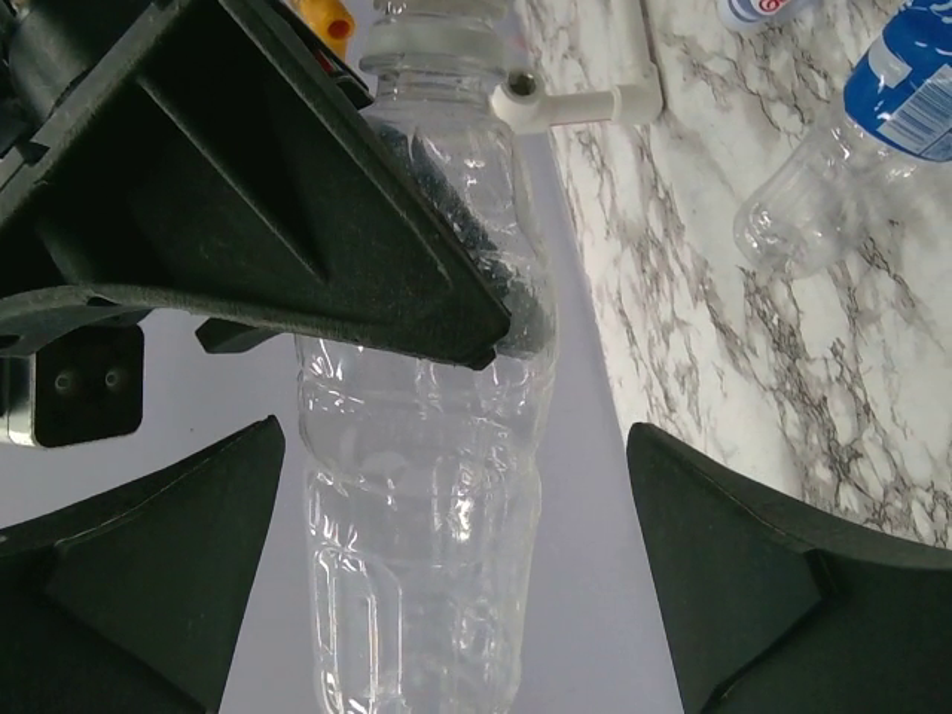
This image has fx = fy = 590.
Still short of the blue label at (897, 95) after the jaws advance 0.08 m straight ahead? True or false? True.
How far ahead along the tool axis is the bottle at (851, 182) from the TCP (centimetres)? 22.5
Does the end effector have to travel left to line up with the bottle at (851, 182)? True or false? False.
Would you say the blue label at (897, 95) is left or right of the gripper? right
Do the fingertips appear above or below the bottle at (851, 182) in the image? Below.
